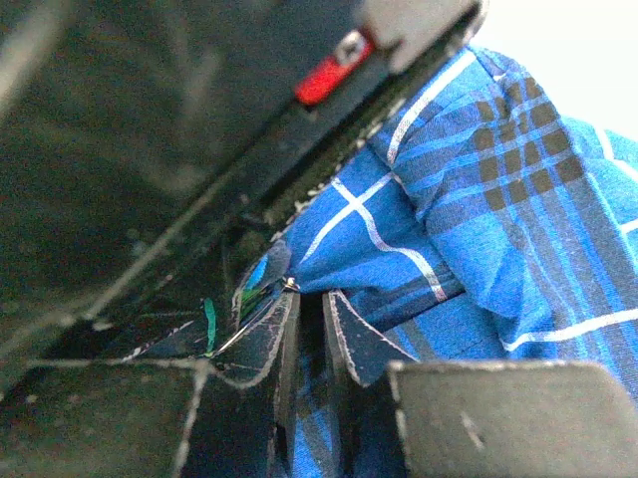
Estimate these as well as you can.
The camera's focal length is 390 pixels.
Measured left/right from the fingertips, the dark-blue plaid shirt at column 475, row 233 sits 5.8 cm right.
